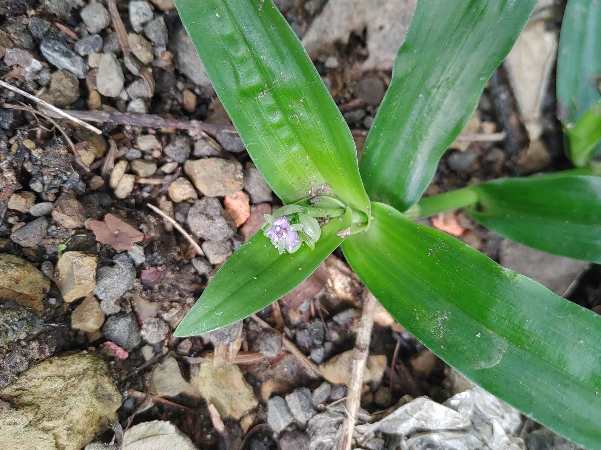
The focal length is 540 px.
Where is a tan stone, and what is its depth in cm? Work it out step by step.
Pixel: (224, 387)
Opposite edges: (197, 364), (249, 410)
Apparent span = √((249 - 197)² + (410 - 364)²) = 69 px
Real span ≈ 2.0 cm
Distance from the camera = focal length · real span / apparent span = 540 · 2.0 / 69 = 15.7 cm
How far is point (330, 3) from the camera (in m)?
0.195
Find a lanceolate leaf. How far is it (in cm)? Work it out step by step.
Pixel: (257, 279)
Opposite edges: (175, 333), (351, 217)
Apparent span = √((351 - 175)² + (333 - 217)²) = 211 px
Real span ≈ 5.5 cm
Distance from the camera = focal length · real span / apparent span = 540 · 5.5 / 211 = 14.1 cm
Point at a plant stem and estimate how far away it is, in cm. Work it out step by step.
Pixel: (442, 202)
Opposite edges: (404, 213), (477, 193)
Apparent span = √((477 - 404)² + (213 - 193)²) = 76 px
Real span ≈ 2.5 cm
Distance from the camera = focal length · real span / apparent span = 540 · 2.5 / 76 = 17.8 cm
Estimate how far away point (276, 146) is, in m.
0.150
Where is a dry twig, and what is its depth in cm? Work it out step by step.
Pixel: (178, 228)
Opposite edges: (147, 204), (204, 253)
Apparent span = √((204 - 147)² + (253 - 204)²) = 75 px
Real span ≈ 2.3 cm
Distance from the camera = focal length · real span / apparent span = 540 · 2.3 / 75 = 16.6 cm
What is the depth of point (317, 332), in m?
0.171
